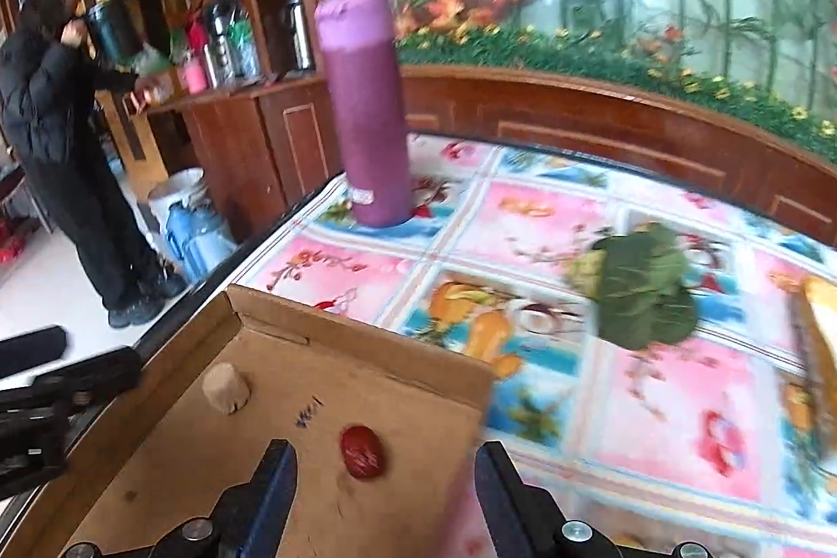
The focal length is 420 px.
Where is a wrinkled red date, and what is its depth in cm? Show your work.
Position in the image: (361, 449)
Opposite edges: (356, 426), (369, 478)
Size in the image = √((369 - 356)² + (478 - 426)²) = 54 px
Real size ≈ 2.8 cm
Depth = focal length · real size / size in the image = 420 · 2.8 / 54 = 21.8 cm
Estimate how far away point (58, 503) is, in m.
0.192
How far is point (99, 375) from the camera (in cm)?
12.6
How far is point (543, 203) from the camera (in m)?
0.380
